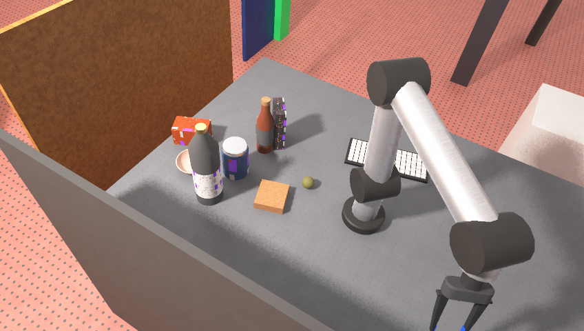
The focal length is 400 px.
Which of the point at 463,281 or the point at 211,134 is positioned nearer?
the point at 463,281

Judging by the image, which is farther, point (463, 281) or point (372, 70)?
point (372, 70)

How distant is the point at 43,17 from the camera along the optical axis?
1.095m

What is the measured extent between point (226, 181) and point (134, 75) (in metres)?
0.535

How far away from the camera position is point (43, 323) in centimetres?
165.8

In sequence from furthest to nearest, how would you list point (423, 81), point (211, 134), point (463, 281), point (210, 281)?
point (211, 134) > point (423, 81) > point (463, 281) > point (210, 281)

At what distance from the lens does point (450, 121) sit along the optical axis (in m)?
2.670

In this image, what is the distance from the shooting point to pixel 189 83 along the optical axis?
1794 mm

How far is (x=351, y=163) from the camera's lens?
1461 millimetres

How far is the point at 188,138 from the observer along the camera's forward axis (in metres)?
1.447

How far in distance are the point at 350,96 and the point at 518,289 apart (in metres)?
0.955

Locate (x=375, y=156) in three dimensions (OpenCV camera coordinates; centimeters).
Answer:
(22.4, -2.3, 108.0)

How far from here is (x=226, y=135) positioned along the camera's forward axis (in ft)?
5.004

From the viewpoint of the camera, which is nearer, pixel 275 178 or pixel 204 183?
pixel 204 183

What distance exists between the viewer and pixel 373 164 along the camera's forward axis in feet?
3.602

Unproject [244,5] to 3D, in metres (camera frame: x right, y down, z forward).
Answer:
(-0.311, -1.041, 2.623)

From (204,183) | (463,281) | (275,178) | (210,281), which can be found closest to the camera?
(210,281)

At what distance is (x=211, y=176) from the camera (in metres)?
1.204

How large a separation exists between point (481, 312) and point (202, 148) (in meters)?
0.801

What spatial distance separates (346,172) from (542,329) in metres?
0.734

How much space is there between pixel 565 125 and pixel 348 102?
3.210 ft

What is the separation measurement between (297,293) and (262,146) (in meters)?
0.543

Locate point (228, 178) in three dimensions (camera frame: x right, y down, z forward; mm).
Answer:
(-219, 46, 1389)
